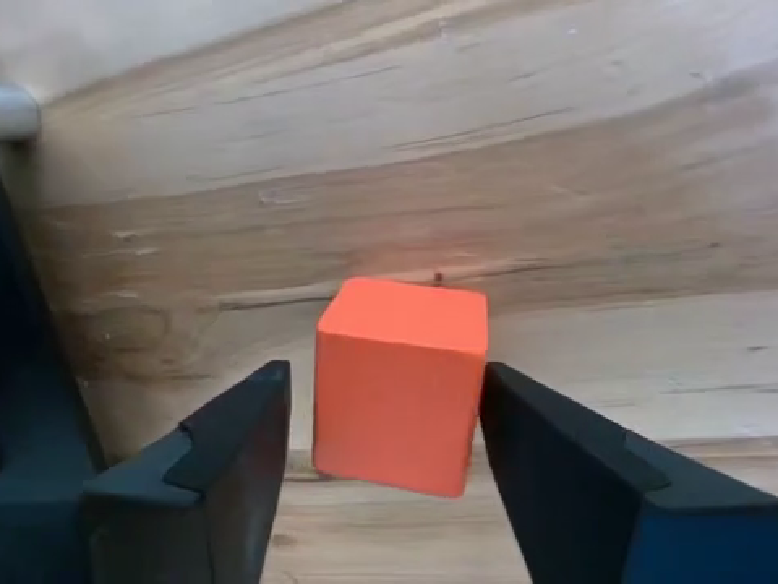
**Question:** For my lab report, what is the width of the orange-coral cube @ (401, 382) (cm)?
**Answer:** Maybe 3.0 centimeters.

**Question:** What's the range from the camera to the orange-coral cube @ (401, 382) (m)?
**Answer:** 0.095 meters, roughly.

